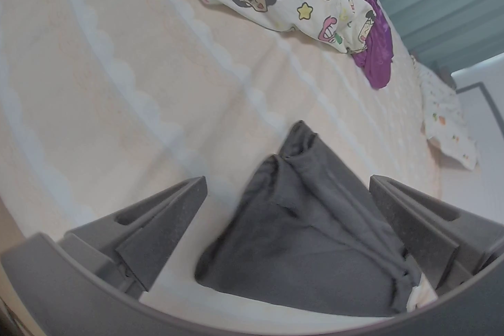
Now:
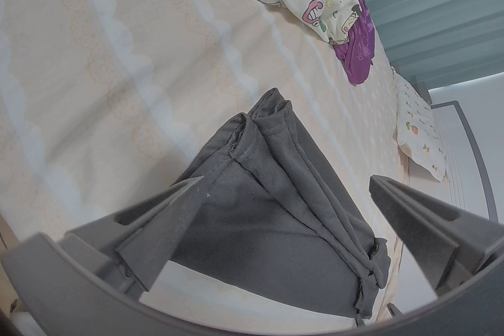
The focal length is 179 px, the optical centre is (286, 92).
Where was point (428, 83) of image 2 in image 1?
[450, 66]
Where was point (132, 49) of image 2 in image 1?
[160, 118]
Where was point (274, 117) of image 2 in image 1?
[305, 157]
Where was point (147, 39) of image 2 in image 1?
[173, 104]
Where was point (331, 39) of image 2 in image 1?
[349, 49]
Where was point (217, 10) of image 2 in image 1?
[233, 53]
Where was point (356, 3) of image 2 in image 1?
[369, 8]
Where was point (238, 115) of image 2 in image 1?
[270, 156]
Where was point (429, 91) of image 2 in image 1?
[453, 75]
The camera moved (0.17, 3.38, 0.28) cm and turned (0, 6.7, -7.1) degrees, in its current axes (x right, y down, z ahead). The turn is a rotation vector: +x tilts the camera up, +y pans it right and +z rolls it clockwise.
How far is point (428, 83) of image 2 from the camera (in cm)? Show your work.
Match in image 1: (450, 66)
Lens distortion: too large to triangulate
Depth by eye ≈ 141.8 cm
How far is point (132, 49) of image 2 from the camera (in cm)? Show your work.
Match in image 1: (160, 118)
Lens distortion: too large to triangulate
Depth by eye ≈ 9.2 cm
